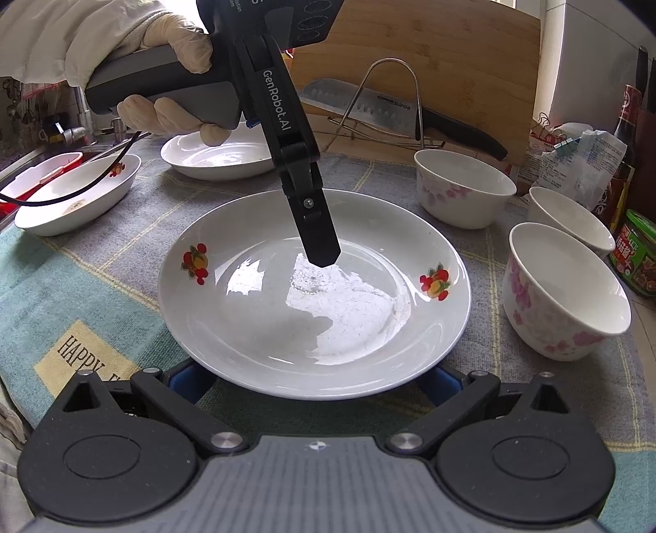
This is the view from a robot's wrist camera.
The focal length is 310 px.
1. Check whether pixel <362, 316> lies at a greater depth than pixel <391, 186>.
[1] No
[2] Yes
[1]
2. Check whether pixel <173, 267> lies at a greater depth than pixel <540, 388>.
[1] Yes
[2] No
[1]
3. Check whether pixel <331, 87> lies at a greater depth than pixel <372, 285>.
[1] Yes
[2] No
[1]
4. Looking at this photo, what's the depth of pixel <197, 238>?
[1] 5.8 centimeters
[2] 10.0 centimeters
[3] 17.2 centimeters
[3]
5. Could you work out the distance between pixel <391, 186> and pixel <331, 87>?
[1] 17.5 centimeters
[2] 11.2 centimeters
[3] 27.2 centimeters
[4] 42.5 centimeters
[1]
